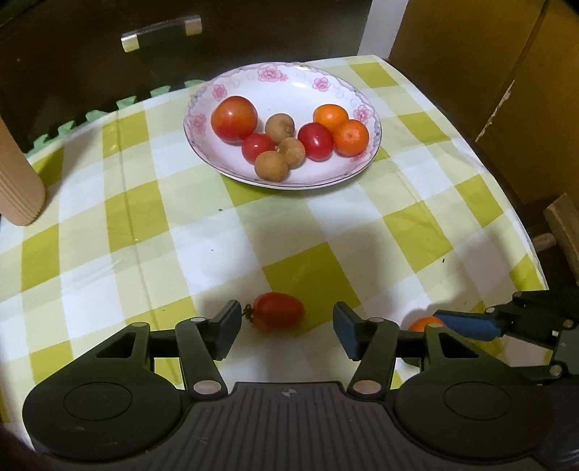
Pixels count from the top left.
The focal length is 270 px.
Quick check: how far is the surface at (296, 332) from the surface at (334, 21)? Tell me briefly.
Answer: I'd say 14.8 in.
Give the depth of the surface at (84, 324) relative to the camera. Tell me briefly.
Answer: I'd estimate 6.2 in.
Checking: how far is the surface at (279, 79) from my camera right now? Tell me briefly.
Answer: Close to 10.5 in.
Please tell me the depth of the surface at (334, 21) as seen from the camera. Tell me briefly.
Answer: It's 10.6 in away.
